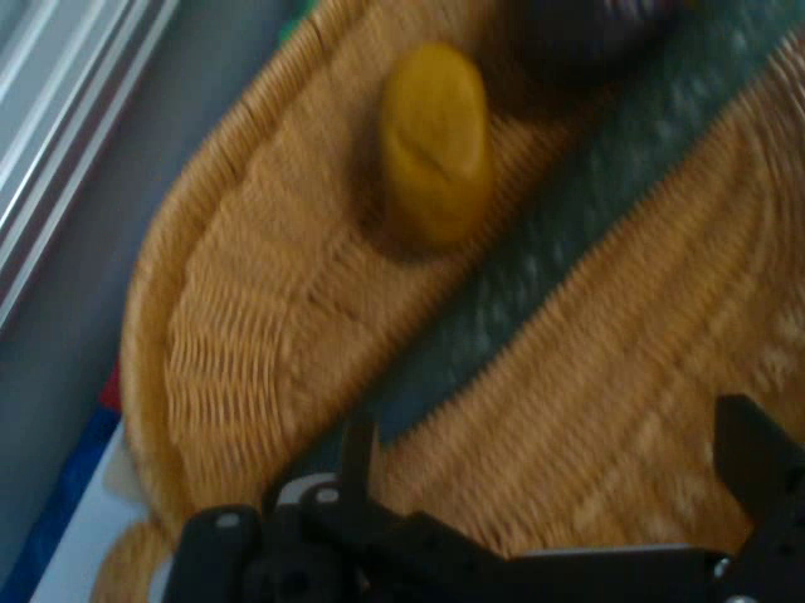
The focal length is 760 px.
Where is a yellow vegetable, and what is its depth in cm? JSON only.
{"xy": [434, 140], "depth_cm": 32.2}
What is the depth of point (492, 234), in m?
0.36
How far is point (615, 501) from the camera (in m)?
0.33
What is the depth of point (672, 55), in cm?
31.5
